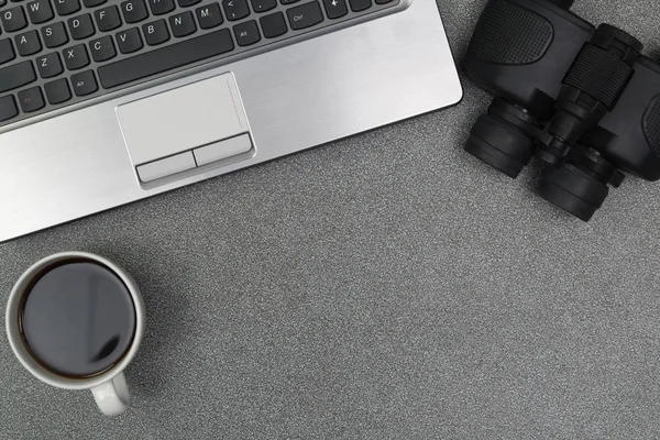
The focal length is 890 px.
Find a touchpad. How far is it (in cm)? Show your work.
Pixel: (185, 128)
Opposite edges: (127, 144), (244, 111)
Apparent size = √((244 - 127)² + (144 - 111)²) = 122 px
Real size ≈ 8.1 cm
Depth = focal length × real size / apparent size = 890 × 8.1 / 122 = 59.1 cm
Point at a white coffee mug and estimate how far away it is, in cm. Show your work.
Pixel: (99, 383)
Opposite edges: (30, 267), (125, 409)
Apparent size = √((125 - 30)² + (409 - 267)²) = 171 px
Real size ≈ 11.0 cm
Depth = focal length × real size / apparent size = 890 × 11.0 / 171 = 57.3 cm
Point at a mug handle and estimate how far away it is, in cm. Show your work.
Pixel: (112, 396)
Opposite edges: (107, 415), (120, 373)
Apparent size = √((120 - 107)² + (415 - 373)²) = 44 px
Real size ≈ 2.8 cm
Depth = focal length × real size / apparent size = 890 × 2.8 / 44 = 56.6 cm
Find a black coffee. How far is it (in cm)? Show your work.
Pixel: (78, 318)
Opposite edges: (76, 261), (80, 376)
Apparent size = √((80 - 76)² + (376 - 261)²) = 115 px
Real size ≈ 7.6 cm
Depth = focal length × real size / apparent size = 890 × 7.6 / 115 = 58.8 cm
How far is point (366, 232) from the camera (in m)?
0.614
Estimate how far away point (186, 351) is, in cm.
61.3
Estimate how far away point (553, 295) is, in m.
0.607
